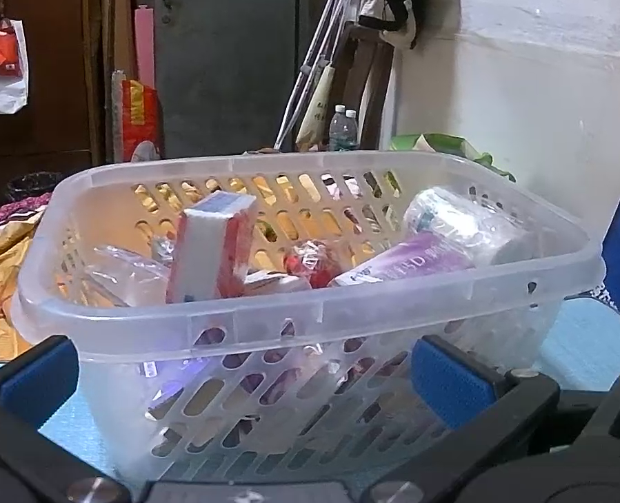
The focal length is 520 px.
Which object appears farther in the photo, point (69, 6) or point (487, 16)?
point (69, 6)

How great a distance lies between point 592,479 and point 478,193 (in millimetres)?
302

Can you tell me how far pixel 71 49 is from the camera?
6.522 ft

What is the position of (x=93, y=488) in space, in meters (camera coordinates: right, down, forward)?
(-0.030, 0.035, 0.064)

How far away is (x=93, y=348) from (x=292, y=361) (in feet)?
0.260

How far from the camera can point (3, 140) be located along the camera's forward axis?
80.54 inches

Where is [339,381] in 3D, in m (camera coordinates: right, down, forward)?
(0.014, 0.057, 0.222)

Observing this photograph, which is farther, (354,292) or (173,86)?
(173,86)

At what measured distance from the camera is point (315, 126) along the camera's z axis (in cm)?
184.9

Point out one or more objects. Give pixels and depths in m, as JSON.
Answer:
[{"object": "bench", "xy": [610, 355], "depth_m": 0.366}]

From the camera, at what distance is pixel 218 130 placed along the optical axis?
2.654 meters

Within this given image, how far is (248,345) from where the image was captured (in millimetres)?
179

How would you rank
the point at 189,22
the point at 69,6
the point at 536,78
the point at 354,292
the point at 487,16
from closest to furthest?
the point at 354,292 < the point at 536,78 < the point at 487,16 < the point at 69,6 < the point at 189,22

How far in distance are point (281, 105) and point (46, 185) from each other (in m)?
1.306

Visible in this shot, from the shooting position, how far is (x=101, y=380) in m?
0.193

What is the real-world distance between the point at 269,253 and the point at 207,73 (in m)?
2.407

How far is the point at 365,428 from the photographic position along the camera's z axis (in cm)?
24.8

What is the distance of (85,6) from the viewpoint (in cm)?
196.6
